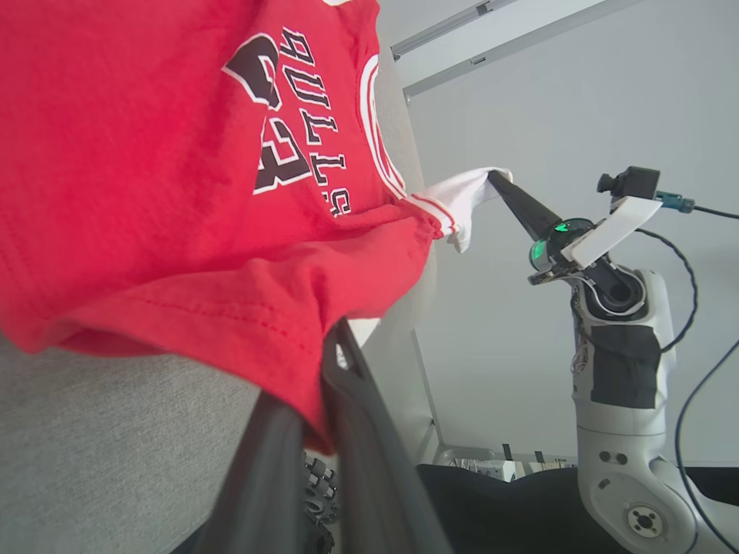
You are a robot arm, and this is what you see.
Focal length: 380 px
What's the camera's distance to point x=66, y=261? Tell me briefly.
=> Maybe 0.118 metres.
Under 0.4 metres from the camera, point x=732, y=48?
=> Nope
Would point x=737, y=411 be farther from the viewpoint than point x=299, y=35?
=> Yep
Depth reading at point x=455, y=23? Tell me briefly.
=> The camera is 1.086 metres from point x=455, y=23.
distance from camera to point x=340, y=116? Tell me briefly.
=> It's 0.313 metres away.
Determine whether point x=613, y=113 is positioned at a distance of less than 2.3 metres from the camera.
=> Yep
